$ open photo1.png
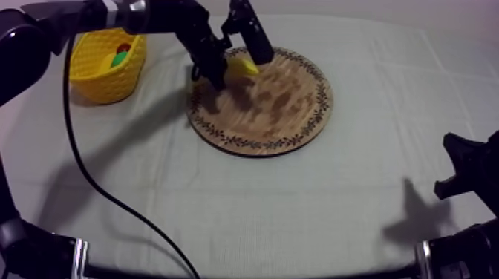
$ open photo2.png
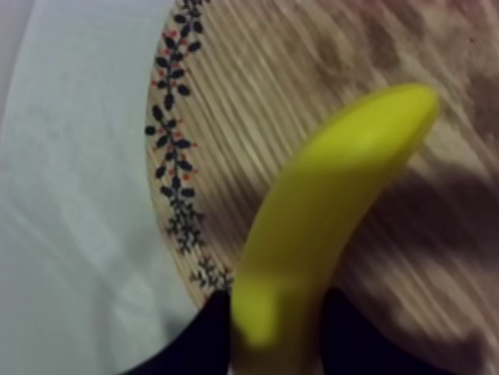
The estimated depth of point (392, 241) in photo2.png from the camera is 17.0 centimeters.
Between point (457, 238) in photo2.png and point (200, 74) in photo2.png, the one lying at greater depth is point (200, 74) in photo2.png.
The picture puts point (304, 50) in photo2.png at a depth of 17.7 centimeters.
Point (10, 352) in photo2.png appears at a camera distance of 33.7 centimeters.
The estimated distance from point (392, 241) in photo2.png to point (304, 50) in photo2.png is 10.0 centimeters.
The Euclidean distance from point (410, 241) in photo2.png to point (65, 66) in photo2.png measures 25.5 centimeters.
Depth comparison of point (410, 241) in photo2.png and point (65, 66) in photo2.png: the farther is point (65, 66) in photo2.png.
